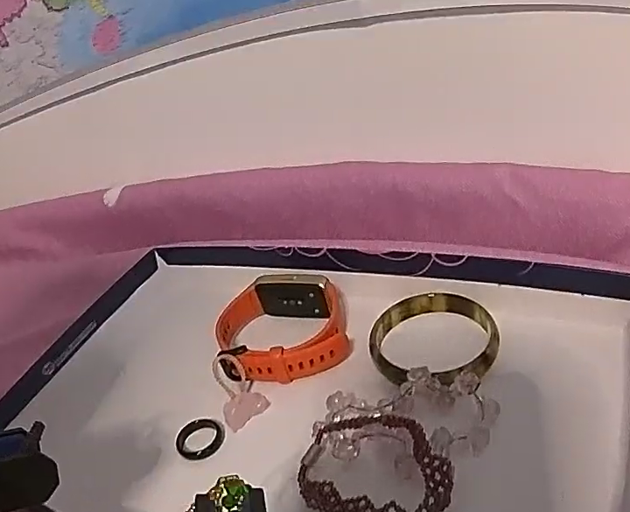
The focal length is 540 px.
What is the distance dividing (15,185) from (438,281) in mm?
493

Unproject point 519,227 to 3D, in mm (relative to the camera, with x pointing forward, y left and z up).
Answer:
(302, -121, 21)

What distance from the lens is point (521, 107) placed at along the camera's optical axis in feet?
0.955

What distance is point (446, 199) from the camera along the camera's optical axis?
0.320 metres

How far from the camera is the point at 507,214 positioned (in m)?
0.304

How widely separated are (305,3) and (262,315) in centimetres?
19.5

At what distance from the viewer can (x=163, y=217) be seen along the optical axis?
43.0cm

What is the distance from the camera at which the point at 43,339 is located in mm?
345

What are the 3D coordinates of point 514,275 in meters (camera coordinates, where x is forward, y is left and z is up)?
(0.245, -0.096, -0.005)

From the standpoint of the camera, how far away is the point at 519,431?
196 mm

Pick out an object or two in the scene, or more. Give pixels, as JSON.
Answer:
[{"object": "black ring", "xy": [201, 438]}, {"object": "clear crystal bracelet", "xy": [457, 398]}, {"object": "tortoiseshell bangle", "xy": [435, 337]}, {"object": "maroon beaded bracelet", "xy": [377, 480]}, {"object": "orange watch", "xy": [286, 332]}]

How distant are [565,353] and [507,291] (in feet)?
0.136

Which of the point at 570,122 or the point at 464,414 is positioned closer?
the point at 464,414

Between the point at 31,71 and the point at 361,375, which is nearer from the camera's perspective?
the point at 361,375

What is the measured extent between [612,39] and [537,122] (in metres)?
0.071

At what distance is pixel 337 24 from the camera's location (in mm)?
311

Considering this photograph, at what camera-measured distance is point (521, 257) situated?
0.243 metres

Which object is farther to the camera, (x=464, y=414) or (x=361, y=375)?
(x=361, y=375)
